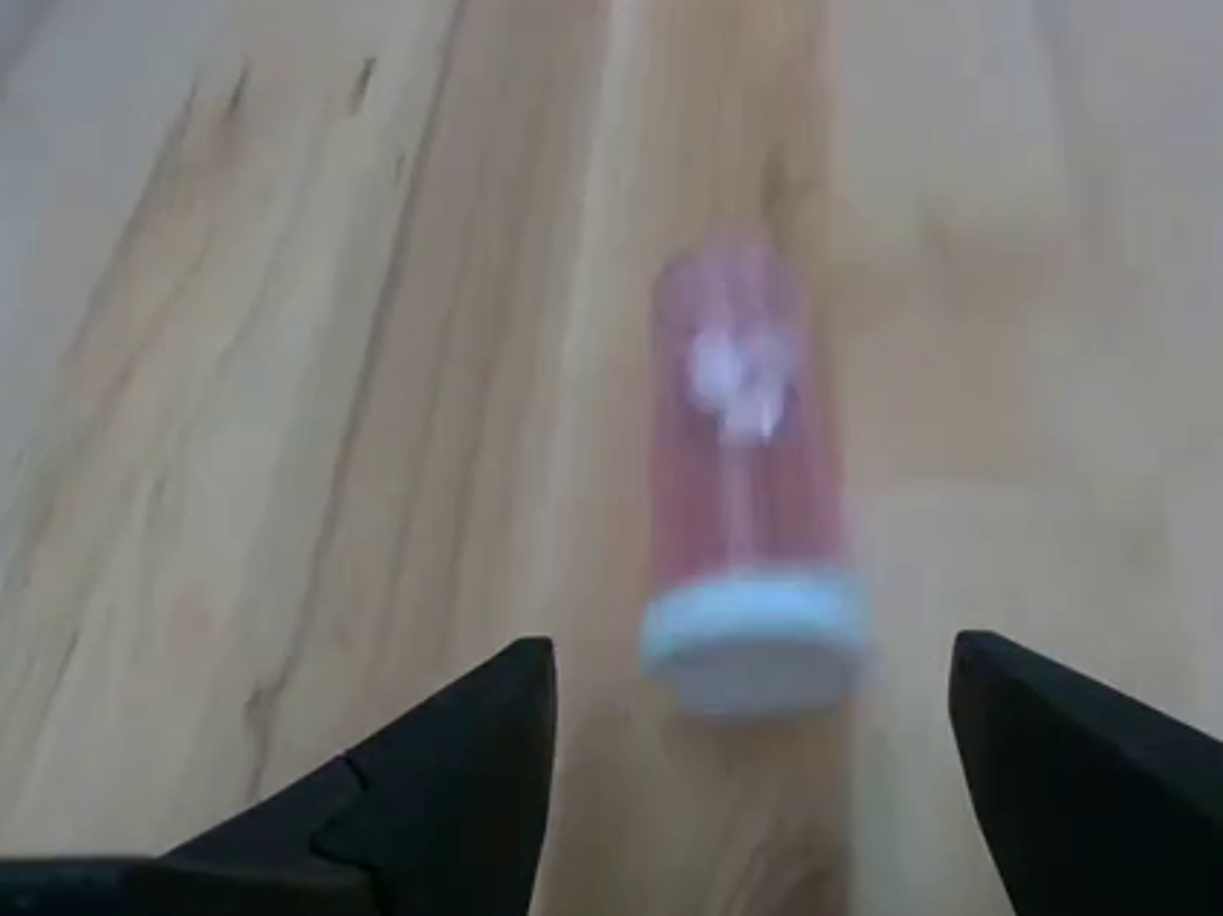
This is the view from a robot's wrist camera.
How wide is the pink bottle, for grasping purposes? I need it in cm. Number only.
2.7
What depth does the camera see the pink bottle at? I need it in cm. Number only.
10.3
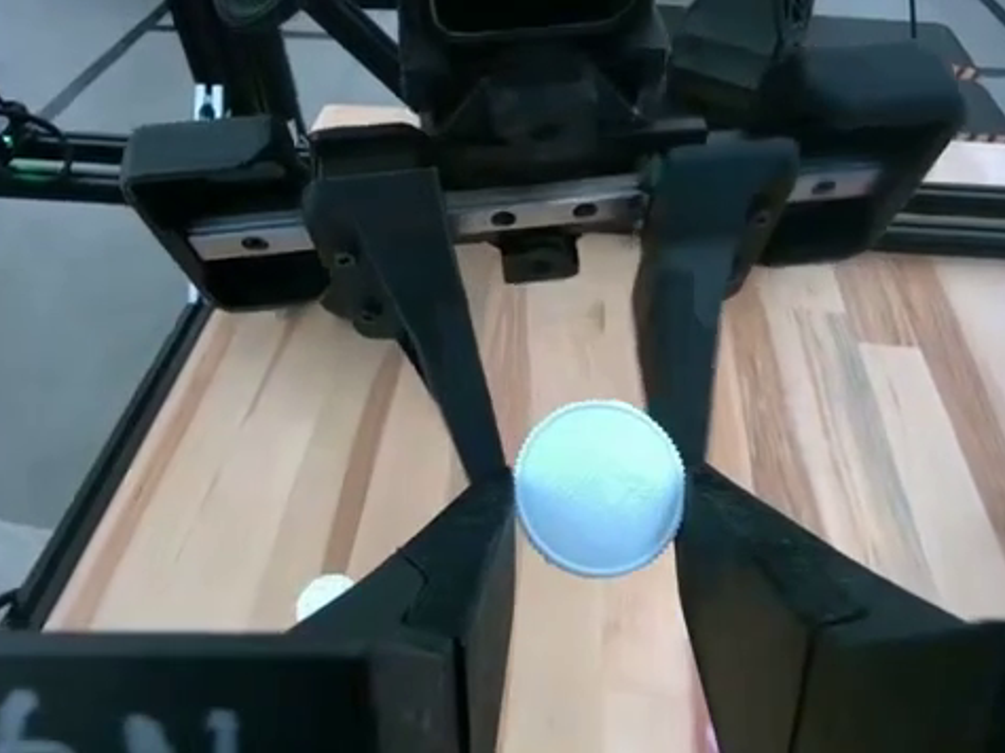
How wide is the white cap @ (601, 464), for grasping purposes? I need it in cm. Number only.
2.5
What depth does the camera see the white cap @ (601, 464) at? I need it in cm. Number only.
10.0
